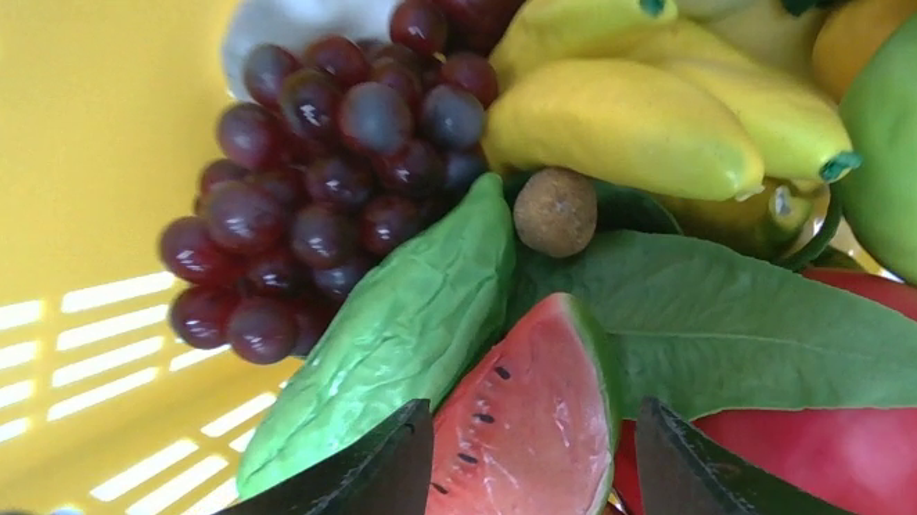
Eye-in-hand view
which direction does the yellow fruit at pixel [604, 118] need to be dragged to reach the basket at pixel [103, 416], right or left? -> Left.
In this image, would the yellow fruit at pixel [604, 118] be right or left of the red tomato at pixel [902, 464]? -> Left.
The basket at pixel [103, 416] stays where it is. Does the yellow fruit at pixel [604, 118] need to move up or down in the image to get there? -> Down.
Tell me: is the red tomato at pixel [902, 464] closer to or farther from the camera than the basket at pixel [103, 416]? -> Closer.
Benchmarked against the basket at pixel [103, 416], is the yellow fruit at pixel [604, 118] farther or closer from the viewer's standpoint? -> Closer.
